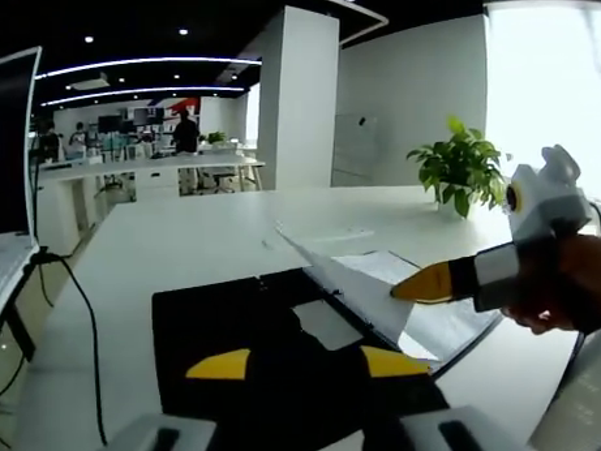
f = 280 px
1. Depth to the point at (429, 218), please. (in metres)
0.901 metres
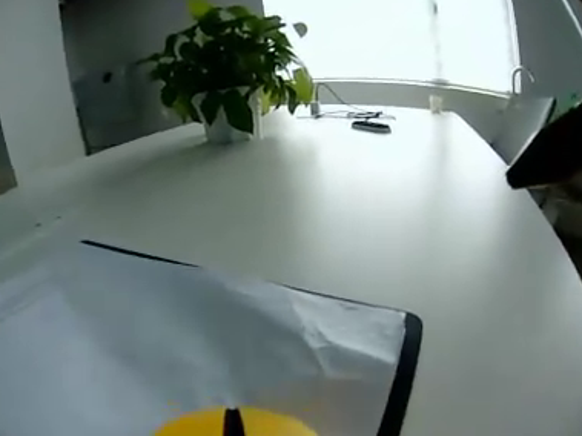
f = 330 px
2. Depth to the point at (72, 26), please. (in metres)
2.761 metres
